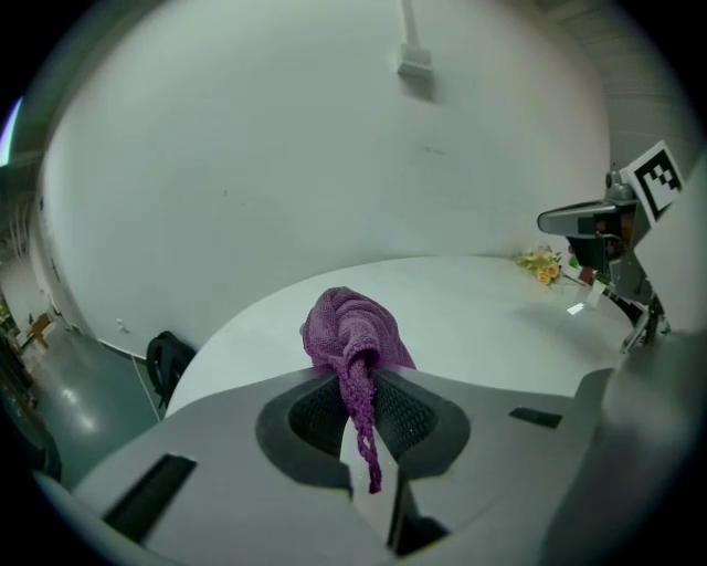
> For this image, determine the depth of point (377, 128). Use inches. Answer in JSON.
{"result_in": 13.3}
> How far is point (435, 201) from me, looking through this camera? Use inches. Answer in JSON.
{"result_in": 17.3}
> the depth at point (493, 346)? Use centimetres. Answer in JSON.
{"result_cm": 19.9}
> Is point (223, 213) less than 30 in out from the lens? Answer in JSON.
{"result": true}
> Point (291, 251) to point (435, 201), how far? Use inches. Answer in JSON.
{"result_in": 17.9}
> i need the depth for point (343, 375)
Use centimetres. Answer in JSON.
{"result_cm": 8.6}
